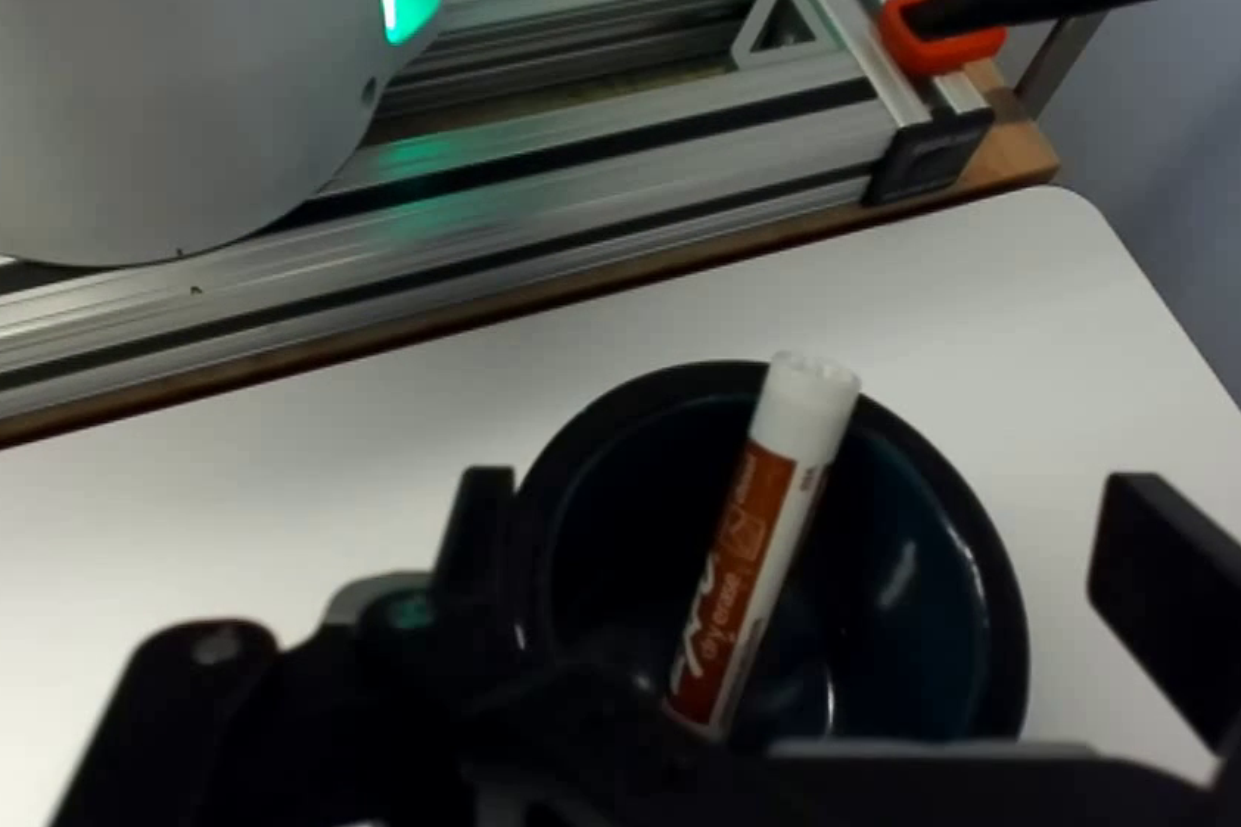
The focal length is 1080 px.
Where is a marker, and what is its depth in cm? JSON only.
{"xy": [758, 543], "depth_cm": 22.0}
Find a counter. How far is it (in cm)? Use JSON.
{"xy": [18, 557], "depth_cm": 28.5}
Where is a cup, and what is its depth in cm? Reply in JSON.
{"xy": [916, 557], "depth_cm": 22.7}
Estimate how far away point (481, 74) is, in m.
0.362
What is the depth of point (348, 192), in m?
0.308
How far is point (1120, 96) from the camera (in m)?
1.224
